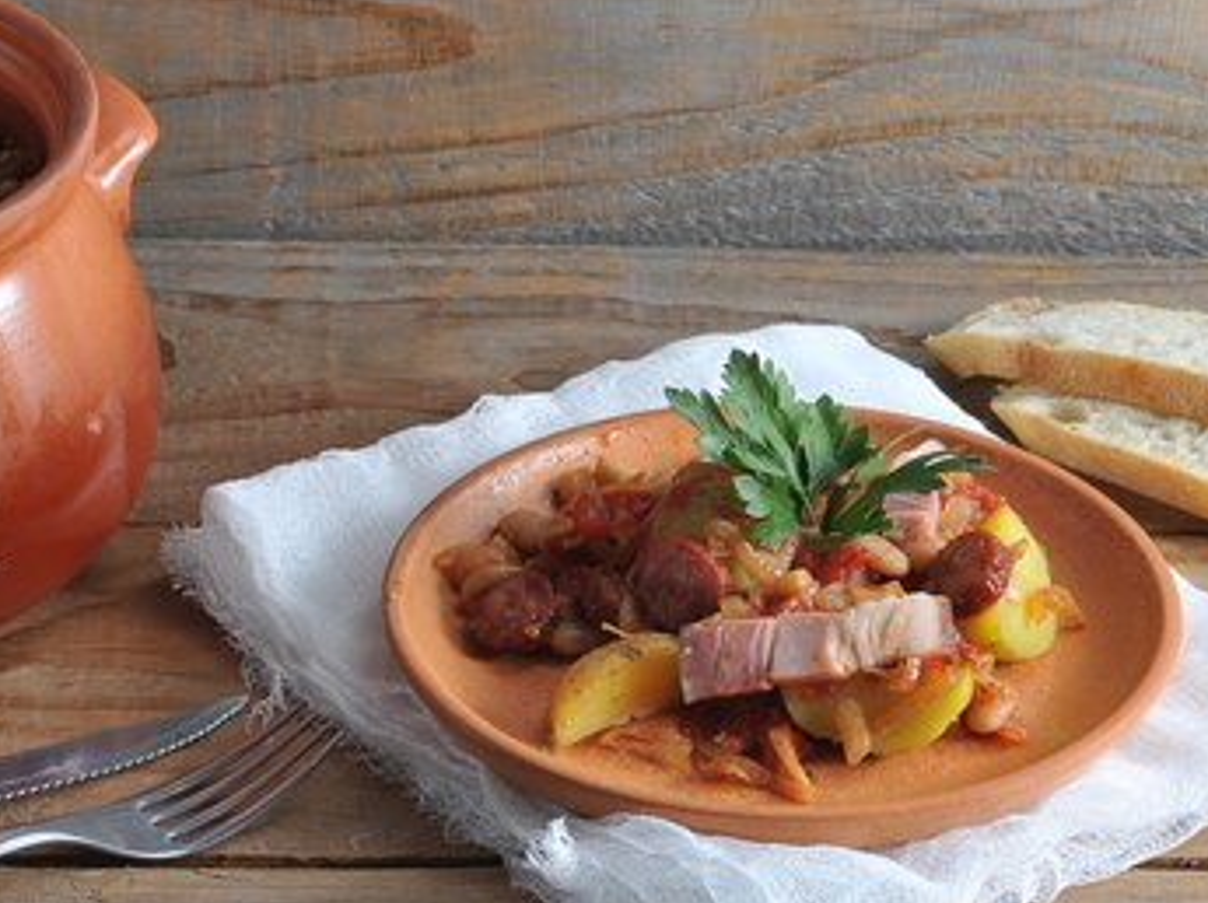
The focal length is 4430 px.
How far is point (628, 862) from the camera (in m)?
1.014
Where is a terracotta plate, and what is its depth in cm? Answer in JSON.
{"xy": [845, 796], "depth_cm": 103.5}
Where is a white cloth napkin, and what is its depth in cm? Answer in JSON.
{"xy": [723, 883], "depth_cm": 100.2}
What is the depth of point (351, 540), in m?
1.150
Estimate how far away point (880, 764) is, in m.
1.047
